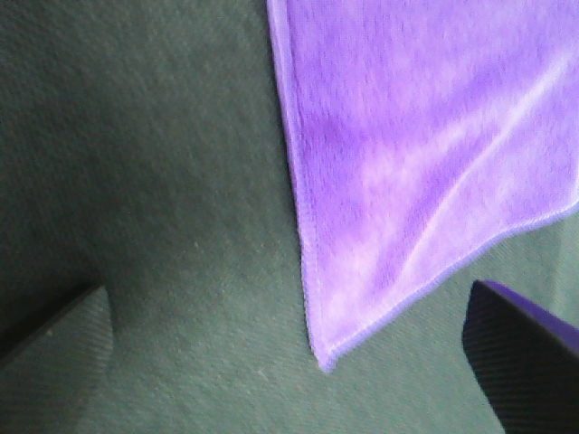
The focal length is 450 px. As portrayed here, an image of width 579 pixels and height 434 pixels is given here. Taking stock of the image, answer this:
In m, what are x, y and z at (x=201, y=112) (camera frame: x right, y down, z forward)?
(-0.025, -0.024, 0.128)

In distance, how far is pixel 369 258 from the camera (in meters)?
0.185

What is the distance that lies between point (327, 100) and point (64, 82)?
80 millimetres

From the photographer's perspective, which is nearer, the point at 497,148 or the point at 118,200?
the point at 118,200

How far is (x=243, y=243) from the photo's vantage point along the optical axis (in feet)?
0.489

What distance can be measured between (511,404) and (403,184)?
99 millimetres

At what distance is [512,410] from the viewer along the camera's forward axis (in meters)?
0.101

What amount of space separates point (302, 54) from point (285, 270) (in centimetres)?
7.5

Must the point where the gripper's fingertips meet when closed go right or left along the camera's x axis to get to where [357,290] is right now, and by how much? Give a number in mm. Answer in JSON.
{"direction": "right", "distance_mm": 29}

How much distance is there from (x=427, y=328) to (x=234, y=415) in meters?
0.108

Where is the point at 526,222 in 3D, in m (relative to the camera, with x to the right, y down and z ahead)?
(0.133, 0.014, 0.251)

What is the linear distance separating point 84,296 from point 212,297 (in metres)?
0.048

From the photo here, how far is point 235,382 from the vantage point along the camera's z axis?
16.3 cm

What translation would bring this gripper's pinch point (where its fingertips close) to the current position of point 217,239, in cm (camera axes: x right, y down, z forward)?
(-2.2, -1.8, 2.2)

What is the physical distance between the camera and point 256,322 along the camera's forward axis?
16.1 cm

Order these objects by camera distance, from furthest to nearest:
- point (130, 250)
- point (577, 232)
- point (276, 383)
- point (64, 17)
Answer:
point (577, 232) > point (276, 383) > point (130, 250) > point (64, 17)

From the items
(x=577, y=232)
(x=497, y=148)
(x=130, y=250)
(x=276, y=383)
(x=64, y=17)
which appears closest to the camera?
(x=64, y=17)

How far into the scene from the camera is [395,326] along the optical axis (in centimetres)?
21.0

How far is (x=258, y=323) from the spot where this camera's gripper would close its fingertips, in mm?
45

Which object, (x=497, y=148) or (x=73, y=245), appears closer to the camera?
(x=73, y=245)

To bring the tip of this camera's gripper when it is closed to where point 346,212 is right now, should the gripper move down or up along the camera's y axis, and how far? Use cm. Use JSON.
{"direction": "up", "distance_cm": 2.6}

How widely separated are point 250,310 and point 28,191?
0.266 feet

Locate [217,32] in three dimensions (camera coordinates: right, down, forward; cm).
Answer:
(-2.0, -4.6, 12.5)

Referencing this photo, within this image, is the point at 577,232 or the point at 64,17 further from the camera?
the point at 577,232

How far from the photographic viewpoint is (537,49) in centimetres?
21.2

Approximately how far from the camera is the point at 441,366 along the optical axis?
24.2cm

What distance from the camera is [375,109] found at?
6.51 inches
